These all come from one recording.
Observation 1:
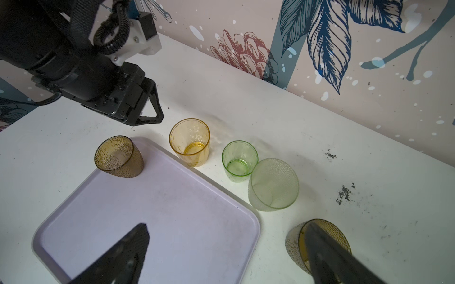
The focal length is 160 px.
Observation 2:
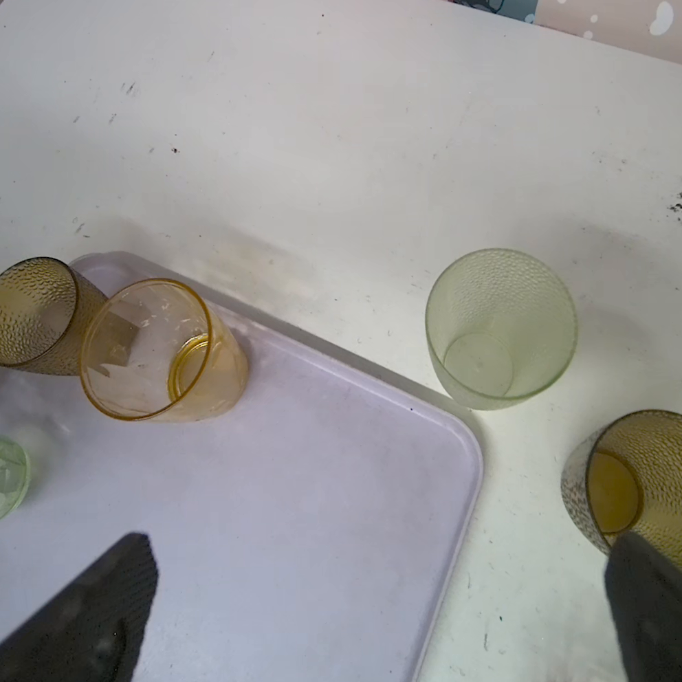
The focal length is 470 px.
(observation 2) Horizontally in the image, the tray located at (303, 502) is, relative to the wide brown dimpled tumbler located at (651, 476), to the left.
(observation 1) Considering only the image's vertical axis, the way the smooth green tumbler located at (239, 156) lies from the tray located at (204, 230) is up.
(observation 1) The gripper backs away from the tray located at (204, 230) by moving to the right.
